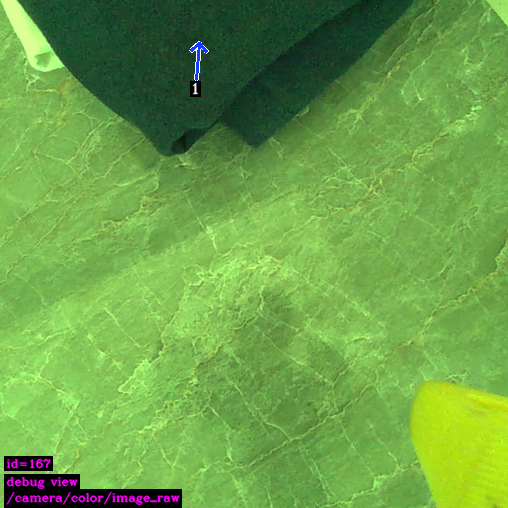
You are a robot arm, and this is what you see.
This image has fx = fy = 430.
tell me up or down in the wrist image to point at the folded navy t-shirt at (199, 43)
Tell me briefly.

Move up in the image.

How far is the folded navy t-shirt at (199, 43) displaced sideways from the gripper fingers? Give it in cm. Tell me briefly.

My estimate is 0.2 centimetres right.

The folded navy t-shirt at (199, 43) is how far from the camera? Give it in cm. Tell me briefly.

The folded navy t-shirt at (199, 43) sits about 15.0 centimetres away.

